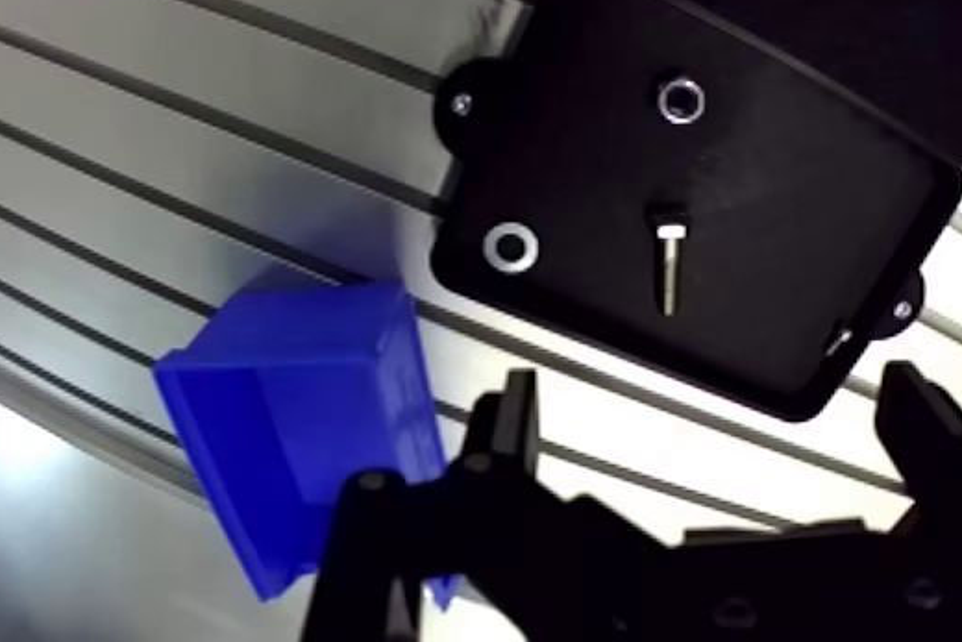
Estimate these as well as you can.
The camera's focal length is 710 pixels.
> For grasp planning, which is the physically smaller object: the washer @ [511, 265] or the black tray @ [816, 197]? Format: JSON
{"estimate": "washer"}
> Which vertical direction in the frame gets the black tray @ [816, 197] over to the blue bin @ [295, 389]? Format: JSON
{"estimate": "down"}
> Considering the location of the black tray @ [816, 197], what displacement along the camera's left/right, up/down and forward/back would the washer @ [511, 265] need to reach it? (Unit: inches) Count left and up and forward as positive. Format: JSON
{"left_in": -5.2, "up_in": 1.2, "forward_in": -0.4}
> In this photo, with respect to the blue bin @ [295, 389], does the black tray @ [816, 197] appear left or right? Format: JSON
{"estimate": "right"}
